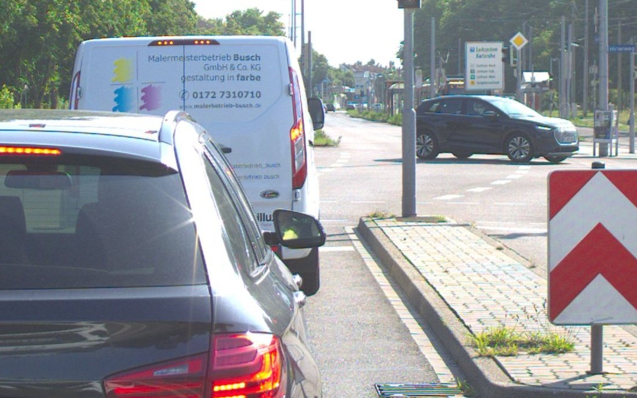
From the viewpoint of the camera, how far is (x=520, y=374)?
10.4 meters

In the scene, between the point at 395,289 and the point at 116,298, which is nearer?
the point at 116,298

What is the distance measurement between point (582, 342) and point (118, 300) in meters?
7.40

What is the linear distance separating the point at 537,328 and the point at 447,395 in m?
1.98

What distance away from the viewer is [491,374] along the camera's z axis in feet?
34.6

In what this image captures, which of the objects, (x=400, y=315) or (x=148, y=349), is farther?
(x=400, y=315)

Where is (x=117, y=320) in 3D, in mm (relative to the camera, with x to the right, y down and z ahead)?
(-455, 275, 4585)

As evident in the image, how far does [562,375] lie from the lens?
10.2 metres

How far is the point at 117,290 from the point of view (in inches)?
180

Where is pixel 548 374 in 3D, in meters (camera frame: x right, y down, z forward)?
(1.15, 0.88, 10.24)

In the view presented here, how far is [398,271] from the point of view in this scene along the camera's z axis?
17.6 meters

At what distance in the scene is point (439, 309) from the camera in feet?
45.9

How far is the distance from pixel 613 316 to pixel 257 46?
539cm

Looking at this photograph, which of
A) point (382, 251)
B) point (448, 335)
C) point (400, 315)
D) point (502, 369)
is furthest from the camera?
point (382, 251)

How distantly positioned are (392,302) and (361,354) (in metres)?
2.94

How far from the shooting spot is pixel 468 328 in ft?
40.4

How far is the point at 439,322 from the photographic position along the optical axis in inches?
539

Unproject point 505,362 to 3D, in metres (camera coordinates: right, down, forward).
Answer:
(0.99, 0.86, 10.83)

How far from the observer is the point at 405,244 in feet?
62.9

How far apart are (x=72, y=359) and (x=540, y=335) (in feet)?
24.7

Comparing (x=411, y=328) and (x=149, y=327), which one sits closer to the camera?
(x=149, y=327)

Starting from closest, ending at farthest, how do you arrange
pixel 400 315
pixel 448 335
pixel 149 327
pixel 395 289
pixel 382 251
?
1. pixel 149 327
2. pixel 448 335
3. pixel 400 315
4. pixel 395 289
5. pixel 382 251

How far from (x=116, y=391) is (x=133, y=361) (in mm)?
78
